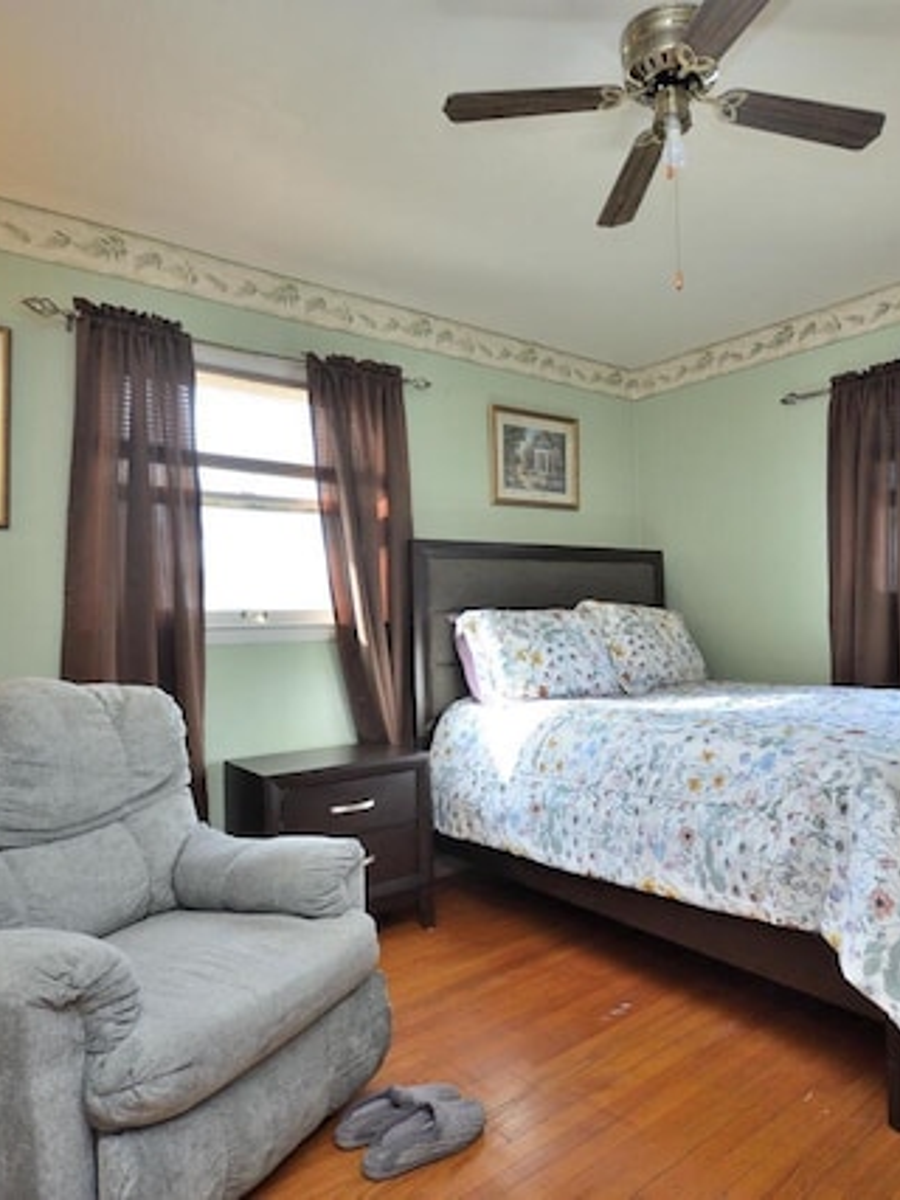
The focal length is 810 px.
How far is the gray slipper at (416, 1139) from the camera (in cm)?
169.9
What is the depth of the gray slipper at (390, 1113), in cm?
177.4
